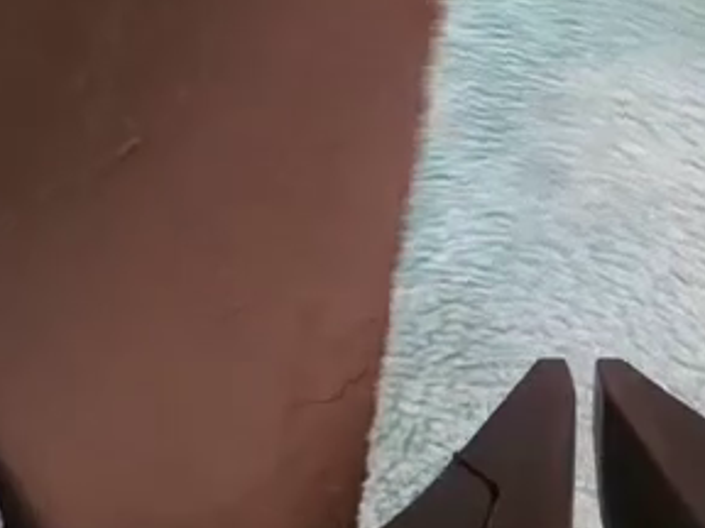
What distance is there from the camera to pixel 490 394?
6.27 inches

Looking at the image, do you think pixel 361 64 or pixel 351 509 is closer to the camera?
pixel 351 509

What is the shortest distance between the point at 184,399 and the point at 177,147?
0.053 m

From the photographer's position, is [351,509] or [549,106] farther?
[549,106]

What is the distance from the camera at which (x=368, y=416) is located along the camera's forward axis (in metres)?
0.159

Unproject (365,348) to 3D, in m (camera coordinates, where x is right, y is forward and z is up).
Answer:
(0.003, 0.163, -0.017)

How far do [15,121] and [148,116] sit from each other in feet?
0.084

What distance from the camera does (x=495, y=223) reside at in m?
0.170

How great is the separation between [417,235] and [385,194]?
1.2cm

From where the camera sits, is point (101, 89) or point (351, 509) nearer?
point (351, 509)

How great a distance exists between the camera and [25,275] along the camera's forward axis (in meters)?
0.169

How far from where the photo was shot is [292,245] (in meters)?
0.170

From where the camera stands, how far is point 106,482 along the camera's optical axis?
15.7 cm

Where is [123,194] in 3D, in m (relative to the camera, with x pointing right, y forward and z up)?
(-0.045, 0.174, 0.014)

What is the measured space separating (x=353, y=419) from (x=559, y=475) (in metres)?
0.092

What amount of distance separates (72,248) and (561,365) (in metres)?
0.110

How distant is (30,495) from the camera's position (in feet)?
0.515

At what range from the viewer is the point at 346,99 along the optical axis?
0.590ft

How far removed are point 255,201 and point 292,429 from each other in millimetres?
48

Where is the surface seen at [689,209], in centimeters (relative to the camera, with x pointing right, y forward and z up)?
(7.6, 16.9, 1.3)

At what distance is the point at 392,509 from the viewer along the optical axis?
6.06 inches
